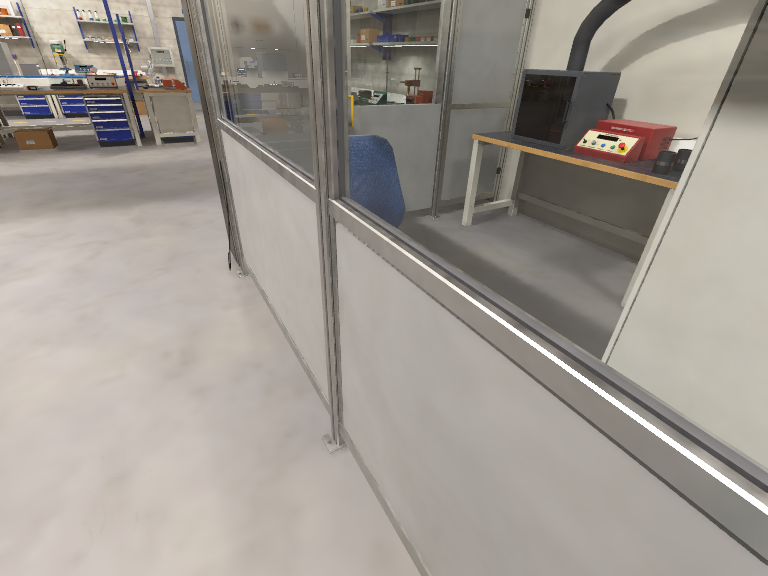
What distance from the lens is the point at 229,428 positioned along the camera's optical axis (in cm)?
161.2

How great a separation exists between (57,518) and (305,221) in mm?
1318

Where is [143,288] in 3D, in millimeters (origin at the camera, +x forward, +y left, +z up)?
(2543, 1623, -3)

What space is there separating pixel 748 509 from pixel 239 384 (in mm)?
1833

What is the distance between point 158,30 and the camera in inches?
365.95

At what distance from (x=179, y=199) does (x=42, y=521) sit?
349.9 cm

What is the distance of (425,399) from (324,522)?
0.80m

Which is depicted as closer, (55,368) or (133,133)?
(55,368)

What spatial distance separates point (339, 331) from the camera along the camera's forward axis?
121.2cm

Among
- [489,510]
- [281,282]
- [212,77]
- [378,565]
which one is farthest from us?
[212,77]

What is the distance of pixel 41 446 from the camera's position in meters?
1.51

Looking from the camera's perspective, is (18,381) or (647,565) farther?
(18,381)

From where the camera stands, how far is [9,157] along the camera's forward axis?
5442 millimetres

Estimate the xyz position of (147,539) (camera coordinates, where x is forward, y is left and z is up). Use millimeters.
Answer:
(1236, 776, -825)

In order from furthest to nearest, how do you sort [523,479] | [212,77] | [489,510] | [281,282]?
[212,77], [281,282], [489,510], [523,479]

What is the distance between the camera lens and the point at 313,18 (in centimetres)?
81.0

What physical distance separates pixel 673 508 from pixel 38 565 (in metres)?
1.69

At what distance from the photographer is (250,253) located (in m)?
2.35

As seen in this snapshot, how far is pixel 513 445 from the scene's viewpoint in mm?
601

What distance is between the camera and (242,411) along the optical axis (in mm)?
1691

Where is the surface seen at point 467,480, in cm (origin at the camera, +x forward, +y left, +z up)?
(75.0, -16.6, -38.3)

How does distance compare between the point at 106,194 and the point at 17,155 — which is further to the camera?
the point at 17,155

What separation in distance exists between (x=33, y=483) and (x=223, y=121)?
5.989ft
